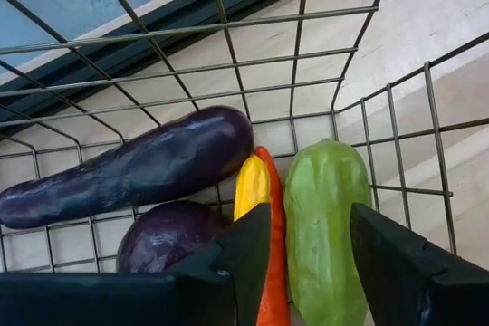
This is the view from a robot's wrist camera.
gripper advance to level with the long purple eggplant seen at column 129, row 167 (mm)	54
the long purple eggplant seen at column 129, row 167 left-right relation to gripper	left
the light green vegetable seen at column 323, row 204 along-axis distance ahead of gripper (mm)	42
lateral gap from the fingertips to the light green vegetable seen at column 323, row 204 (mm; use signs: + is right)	10
